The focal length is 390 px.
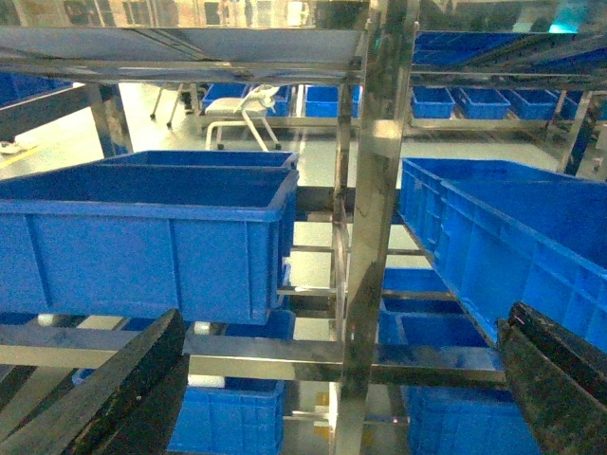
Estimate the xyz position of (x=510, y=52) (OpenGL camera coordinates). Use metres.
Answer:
(0.247, 0.226, -0.474)

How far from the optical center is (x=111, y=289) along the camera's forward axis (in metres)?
0.522

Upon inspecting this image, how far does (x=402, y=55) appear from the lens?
0.301 m

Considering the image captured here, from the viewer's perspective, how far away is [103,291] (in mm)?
525

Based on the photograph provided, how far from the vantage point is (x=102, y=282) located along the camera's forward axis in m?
0.519

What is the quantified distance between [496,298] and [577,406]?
483mm

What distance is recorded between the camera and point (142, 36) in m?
0.384

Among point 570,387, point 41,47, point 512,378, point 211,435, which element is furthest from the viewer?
point 211,435

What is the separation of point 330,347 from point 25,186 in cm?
57.6

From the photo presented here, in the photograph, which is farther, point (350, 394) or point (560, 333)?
point (350, 394)

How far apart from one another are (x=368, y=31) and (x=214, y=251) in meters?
0.313

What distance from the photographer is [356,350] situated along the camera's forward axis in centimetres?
45.8

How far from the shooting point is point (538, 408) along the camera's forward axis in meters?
0.086

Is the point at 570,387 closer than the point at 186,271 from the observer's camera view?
Yes

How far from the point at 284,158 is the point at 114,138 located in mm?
504

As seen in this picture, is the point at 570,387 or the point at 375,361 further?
the point at 375,361

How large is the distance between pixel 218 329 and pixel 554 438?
0.514 meters

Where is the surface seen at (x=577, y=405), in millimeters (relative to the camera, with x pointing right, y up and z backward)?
(53, -34, -75)

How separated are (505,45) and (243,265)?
0.400 meters

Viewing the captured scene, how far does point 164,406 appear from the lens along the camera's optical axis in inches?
3.38

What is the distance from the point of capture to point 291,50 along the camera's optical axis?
0.471 meters

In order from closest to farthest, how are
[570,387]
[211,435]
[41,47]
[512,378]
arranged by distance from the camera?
1. [570,387]
2. [512,378]
3. [41,47]
4. [211,435]

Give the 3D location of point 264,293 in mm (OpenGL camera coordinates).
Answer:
(-63, -79, -512)
